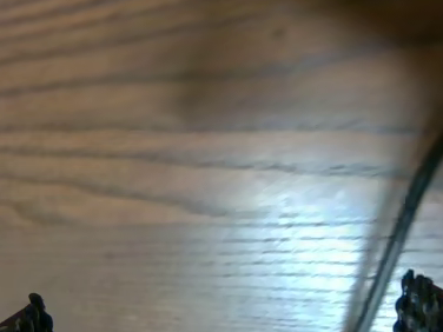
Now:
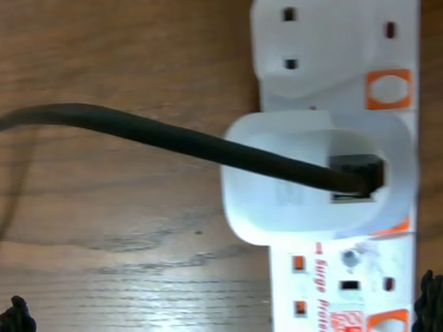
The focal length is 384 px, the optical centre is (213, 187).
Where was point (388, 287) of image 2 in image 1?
out of view
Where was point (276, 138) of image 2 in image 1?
out of view
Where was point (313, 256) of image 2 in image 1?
out of view
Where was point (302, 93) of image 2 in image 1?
out of view
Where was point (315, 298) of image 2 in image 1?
out of view
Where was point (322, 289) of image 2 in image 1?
out of view
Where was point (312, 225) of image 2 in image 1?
out of view
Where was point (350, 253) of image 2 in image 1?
out of view
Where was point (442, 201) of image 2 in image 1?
out of view
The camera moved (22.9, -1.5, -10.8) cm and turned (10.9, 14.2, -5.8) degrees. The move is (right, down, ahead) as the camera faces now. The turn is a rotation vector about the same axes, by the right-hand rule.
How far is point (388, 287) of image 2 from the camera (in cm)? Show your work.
Match in image 1: out of view, so can't triangulate
Estimated depth: about 17.7 cm
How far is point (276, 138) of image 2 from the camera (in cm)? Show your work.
Match in image 1: out of view, so can't triangulate
Estimated depth: about 13.5 cm
